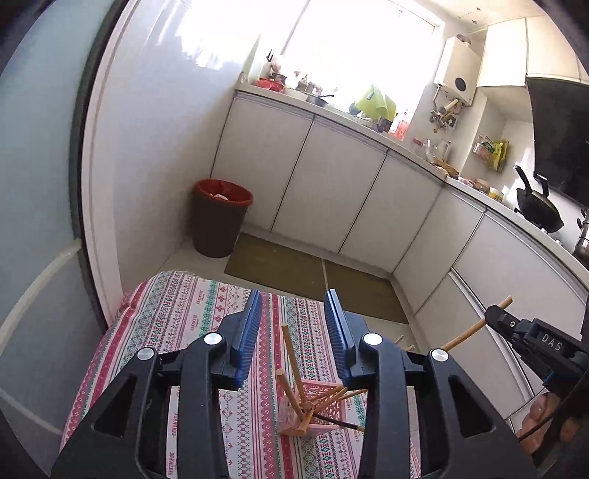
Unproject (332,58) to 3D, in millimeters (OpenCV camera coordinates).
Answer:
(278, -1336, 1249)

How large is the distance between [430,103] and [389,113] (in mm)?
539

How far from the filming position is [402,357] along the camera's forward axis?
0.068m

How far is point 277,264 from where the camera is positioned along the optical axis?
115.1 centimetres

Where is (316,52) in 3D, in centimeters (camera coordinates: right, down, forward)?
(16.0, -138.1, 123.8)

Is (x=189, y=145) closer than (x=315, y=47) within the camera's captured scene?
Yes

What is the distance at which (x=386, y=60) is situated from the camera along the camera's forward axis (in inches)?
47.40

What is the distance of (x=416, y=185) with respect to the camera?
3.538ft

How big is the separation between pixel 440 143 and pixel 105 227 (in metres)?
1.933

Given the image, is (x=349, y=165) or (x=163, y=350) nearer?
(x=163, y=350)

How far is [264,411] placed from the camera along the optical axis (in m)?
0.299

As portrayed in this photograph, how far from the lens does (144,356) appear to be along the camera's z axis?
62 millimetres

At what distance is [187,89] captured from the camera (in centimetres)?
49.2

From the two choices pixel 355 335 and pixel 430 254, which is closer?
pixel 355 335

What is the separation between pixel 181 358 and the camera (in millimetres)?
70

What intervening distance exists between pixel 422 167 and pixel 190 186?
3.759ft

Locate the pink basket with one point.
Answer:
[324, 409]

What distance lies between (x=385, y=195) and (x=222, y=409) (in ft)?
3.767
